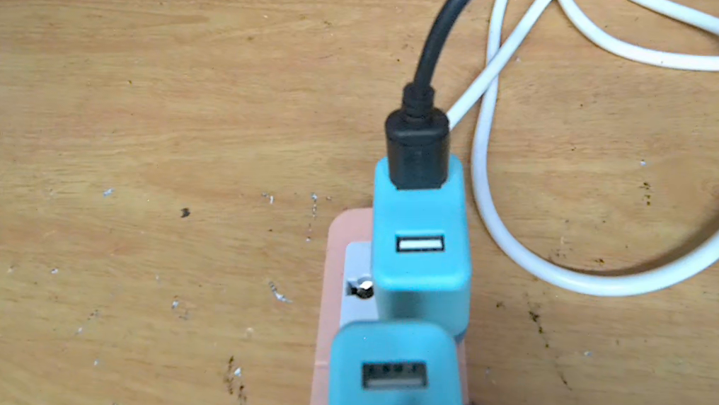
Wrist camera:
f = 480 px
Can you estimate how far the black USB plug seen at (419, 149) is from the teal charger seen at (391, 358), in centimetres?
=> Roughly 4.7 cm.
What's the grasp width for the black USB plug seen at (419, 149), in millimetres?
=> My estimate is 15 mm.
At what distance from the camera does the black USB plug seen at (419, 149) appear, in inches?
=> Roughly 4.4 in.
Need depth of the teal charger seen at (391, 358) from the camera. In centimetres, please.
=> I'd estimate 8.2 cm.
